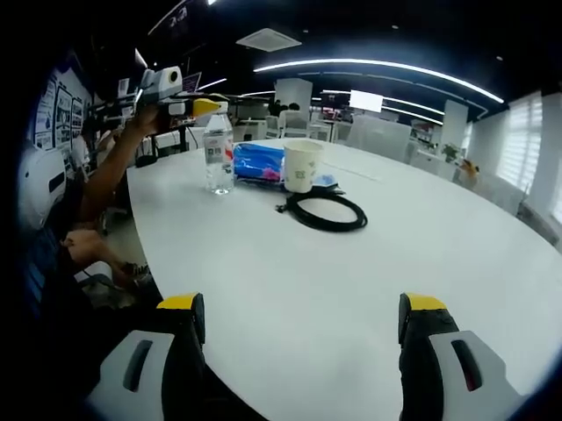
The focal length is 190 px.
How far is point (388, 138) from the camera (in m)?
1.064
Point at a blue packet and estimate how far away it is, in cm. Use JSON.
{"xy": [258, 163], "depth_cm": 38.1}
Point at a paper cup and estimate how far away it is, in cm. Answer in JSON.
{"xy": [303, 165], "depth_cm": 30.5}
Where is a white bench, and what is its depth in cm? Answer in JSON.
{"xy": [351, 281], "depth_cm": 19.2}
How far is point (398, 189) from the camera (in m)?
0.516
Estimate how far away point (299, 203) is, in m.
0.337
